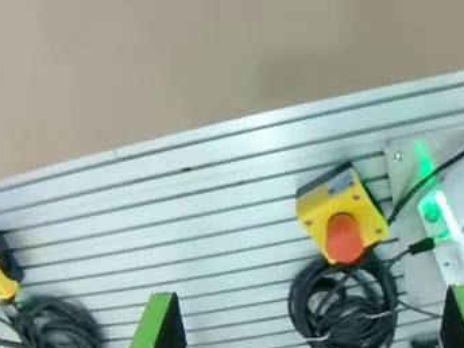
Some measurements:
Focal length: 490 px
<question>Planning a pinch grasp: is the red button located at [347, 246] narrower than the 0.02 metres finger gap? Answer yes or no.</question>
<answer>No.</answer>
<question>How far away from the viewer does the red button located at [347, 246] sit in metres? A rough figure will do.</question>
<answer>0.47 metres.</answer>
